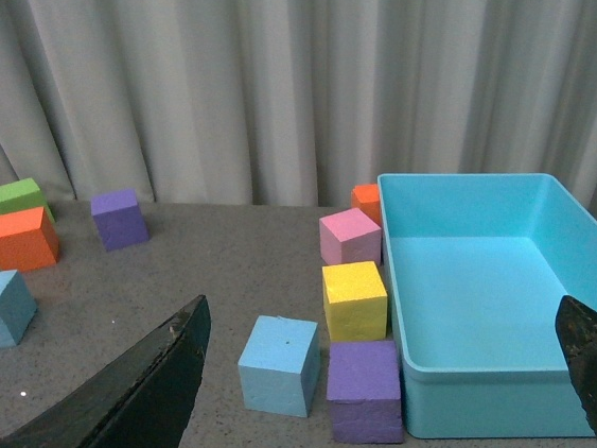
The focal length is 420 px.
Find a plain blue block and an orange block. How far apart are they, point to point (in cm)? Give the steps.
Plain blue block: pixel (279, 365), depth: about 36.4 cm
Orange block: pixel (29, 243), depth: about 55.4 cm
Offset in the image plane: about 37.1 cm
Depth offset = 55.4 - 36.4 = 19.0 cm
Total distance = sqrt(offset in the image plane^2 + depth offset^2) = sqrt(37.1^2 + 19.0^2) = 41.7 cm
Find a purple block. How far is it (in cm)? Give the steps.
Pixel: (364, 384)
Opposite edges: (326, 395), (399, 390)
Size in the image = sqrt((399 - 326)^2 + (395 - 390)^2) = 73 px
Actual size: about 5.9 cm
Depth = focal length * actual size / size in the image = 420 * 5.9 / 73 = 33.9 cm
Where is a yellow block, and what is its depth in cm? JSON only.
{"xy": [354, 292], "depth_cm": 43.6}
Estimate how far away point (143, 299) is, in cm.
52.0
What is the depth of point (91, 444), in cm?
6.0
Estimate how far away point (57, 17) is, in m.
0.569
